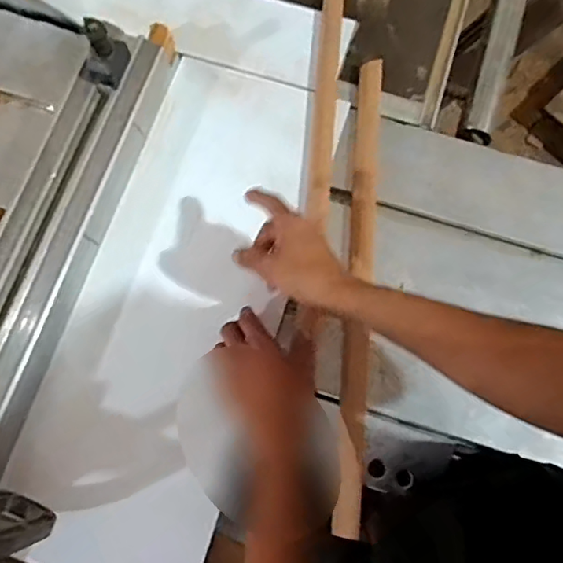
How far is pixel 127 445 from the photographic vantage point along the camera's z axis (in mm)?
591

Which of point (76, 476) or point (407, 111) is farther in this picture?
point (407, 111)

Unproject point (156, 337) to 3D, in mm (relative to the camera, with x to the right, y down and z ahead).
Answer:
(-141, 64, 619)

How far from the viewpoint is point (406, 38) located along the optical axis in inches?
28.52

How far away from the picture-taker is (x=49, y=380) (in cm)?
58.6

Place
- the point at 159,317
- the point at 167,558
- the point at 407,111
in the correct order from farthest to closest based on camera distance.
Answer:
the point at 407,111 > the point at 159,317 > the point at 167,558

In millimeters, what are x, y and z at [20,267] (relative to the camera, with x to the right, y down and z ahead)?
(-280, -15, 586)

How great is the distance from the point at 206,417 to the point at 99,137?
33.8 centimetres

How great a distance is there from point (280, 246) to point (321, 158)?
0.201 m

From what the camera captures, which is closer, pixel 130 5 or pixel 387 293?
pixel 387 293

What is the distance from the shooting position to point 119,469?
0.583 m

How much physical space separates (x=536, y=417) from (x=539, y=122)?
1.431 meters

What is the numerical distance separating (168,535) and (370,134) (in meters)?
0.513

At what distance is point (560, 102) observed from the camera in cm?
153.8

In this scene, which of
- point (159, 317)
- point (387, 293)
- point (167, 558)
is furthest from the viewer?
point (159, 317)

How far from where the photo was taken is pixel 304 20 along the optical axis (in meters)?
0.725

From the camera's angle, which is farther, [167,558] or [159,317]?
[159,317]

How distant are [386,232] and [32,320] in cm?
41.1

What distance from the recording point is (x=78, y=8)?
727 mm

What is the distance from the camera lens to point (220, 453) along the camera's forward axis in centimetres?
60.6

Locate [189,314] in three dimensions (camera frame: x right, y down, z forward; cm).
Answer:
(-10.5, 3.8, 62.8)

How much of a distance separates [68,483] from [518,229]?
0.586 meters

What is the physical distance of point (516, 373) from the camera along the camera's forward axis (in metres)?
0.418
